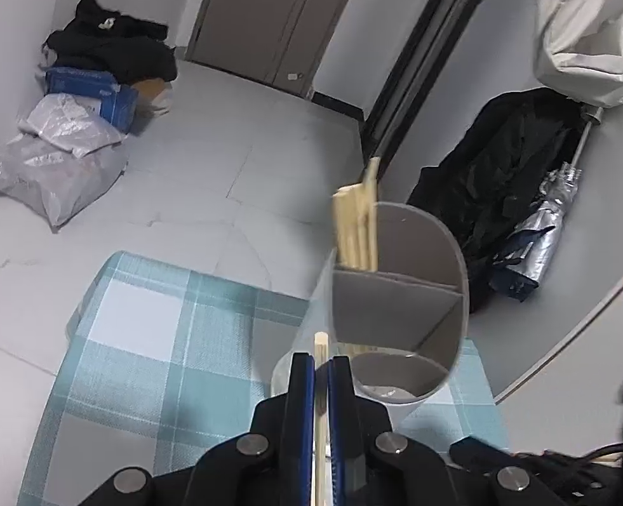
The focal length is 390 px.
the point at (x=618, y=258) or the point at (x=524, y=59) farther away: point at (x=524, y=59)
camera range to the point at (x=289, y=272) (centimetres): 111.7
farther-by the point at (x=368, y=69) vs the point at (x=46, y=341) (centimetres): 165.8
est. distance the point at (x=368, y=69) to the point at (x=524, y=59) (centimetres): 175.3
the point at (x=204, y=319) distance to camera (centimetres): 35.6
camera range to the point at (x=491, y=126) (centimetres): 59.7
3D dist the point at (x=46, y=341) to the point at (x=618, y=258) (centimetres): 100.8
